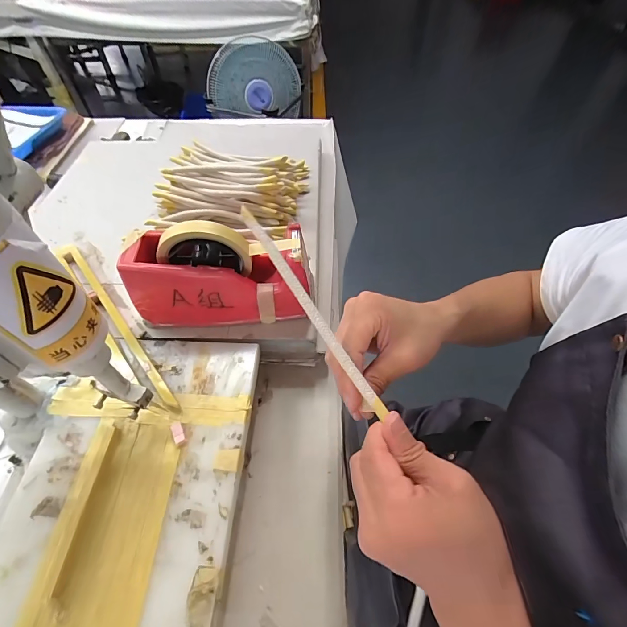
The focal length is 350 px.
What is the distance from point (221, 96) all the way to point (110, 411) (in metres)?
1.52

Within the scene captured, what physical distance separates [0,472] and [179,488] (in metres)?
0.23

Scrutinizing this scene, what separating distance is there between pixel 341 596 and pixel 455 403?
1.191ft

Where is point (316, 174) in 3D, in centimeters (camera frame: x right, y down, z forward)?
(0.6, -24.2, 61.0)

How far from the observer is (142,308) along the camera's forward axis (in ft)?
1.28

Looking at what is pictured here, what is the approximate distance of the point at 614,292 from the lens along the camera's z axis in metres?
0.26

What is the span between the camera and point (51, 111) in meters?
0.75

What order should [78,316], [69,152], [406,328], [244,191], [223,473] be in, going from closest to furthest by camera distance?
1. [78,316]
2. [406,328]
3. [223,473]
4. [244,191]
5. [69,152]

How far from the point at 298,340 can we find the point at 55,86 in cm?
193.8

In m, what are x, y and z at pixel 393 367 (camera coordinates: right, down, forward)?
(0.064, 0.044, 0.282)

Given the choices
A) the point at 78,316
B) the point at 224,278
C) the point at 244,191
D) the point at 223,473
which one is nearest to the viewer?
the point at 78,316

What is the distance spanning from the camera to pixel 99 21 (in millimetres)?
1411

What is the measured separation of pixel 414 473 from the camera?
23.0 centimetres

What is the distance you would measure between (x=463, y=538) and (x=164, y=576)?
23.7 cm

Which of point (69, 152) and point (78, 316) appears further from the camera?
point (69, 152)

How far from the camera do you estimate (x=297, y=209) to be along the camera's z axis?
54.1 centimetres

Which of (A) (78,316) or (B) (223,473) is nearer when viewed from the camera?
(A) (78,316)

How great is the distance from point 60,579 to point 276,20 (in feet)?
6.19

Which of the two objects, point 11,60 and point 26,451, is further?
point 11,60

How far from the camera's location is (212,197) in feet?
1.63

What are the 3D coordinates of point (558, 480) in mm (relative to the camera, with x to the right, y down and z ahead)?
(180, 122, 257)

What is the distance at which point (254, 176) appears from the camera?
0.49 m

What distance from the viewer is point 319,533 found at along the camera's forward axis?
0.35 metres
